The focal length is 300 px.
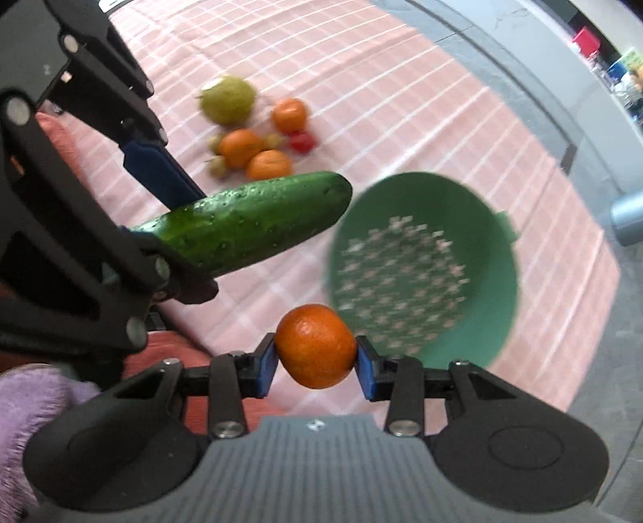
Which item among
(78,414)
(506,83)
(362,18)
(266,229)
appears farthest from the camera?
(506,83)

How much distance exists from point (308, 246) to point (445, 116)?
0.914 ft

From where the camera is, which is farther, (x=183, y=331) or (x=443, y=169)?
(x=443, y=169)

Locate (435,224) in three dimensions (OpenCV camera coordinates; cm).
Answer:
(13.0, -5.3, 31.0)

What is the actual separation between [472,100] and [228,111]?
1.201 ft

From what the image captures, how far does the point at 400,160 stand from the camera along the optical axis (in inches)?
13.36

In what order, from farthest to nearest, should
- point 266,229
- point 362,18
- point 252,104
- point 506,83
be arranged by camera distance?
1. point 506,83
2. point 362,18
3. point 252,104
4. point 266,229

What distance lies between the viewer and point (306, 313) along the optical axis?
129 mm

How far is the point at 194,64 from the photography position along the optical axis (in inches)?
13.38

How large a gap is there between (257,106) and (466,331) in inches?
14.33

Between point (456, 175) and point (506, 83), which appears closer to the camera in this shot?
point (456, 175)

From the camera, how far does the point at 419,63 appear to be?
376mm

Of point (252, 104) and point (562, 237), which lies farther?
point (562, 237)

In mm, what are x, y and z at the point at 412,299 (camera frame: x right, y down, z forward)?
(104, 30, 316)

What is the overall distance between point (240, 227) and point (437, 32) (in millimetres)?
1424

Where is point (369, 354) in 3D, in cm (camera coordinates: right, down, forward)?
(2.1, 3.2, 11.5)

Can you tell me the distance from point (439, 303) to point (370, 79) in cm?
31.7

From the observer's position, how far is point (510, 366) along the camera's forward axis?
314 millimetres

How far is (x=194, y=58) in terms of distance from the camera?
1.121 feet

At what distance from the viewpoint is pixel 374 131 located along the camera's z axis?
1.129 feet

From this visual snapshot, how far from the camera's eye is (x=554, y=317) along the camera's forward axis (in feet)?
1.09

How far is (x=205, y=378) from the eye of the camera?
0.09m

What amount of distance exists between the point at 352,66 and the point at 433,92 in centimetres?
12.7
